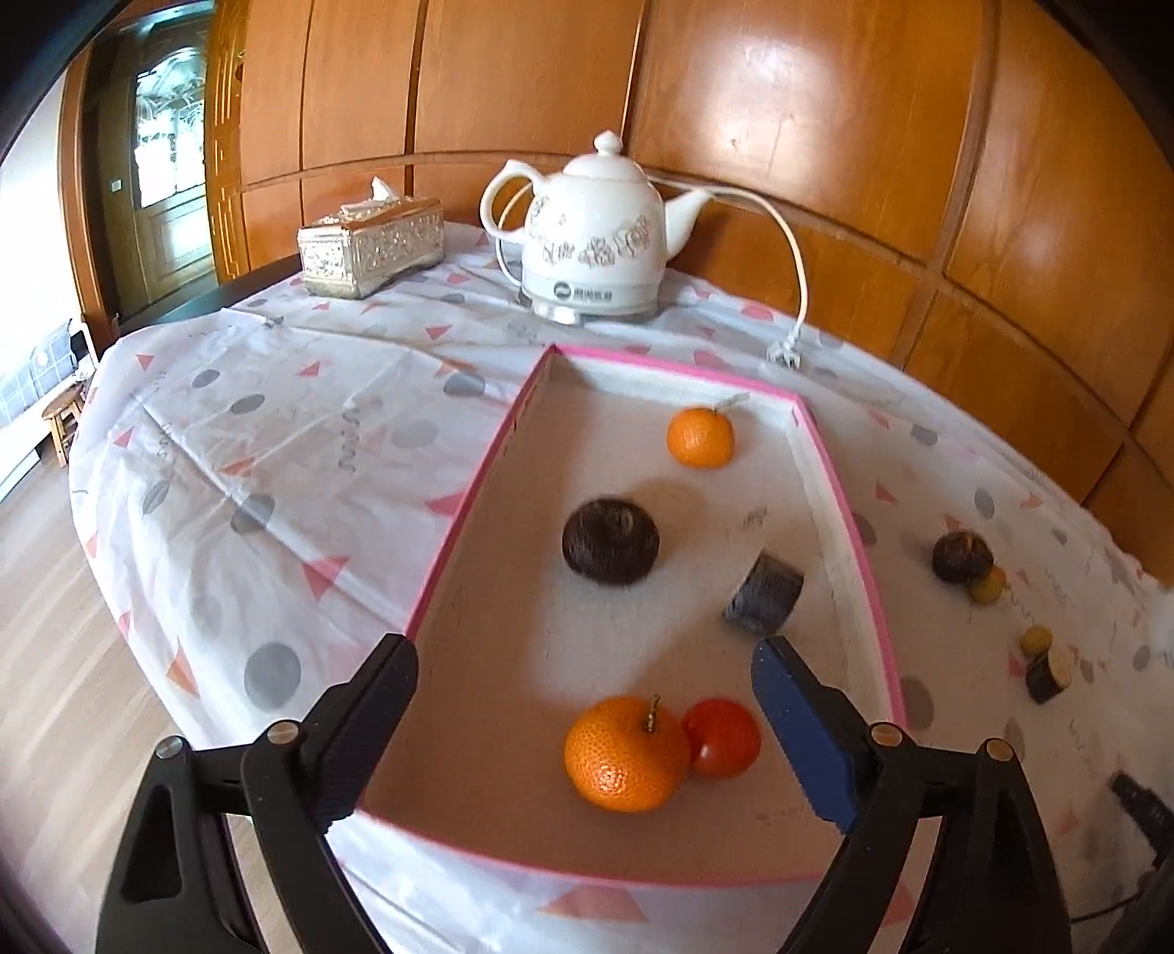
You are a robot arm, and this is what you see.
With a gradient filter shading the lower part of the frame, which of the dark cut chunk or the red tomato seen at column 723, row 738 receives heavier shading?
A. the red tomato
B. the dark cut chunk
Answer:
A
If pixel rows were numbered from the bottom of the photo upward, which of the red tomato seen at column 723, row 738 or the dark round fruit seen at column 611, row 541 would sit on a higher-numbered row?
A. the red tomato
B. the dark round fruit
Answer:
B
